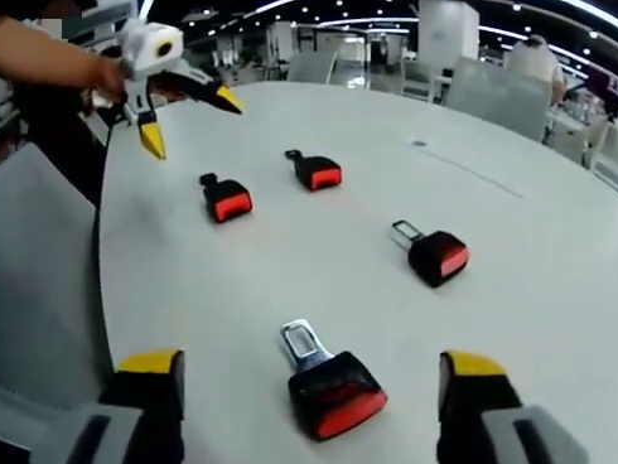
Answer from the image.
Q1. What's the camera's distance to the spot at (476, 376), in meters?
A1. roughly 0.076 m

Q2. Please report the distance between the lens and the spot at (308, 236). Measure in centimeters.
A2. roughly 28.4 cm

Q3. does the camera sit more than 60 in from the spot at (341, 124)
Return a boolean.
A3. false

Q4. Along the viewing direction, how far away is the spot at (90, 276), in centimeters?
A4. roughly 25.6 cm

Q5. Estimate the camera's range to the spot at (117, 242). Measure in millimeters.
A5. roughly 289 mm

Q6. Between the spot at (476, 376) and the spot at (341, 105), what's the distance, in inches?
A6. roughly 35.3 in

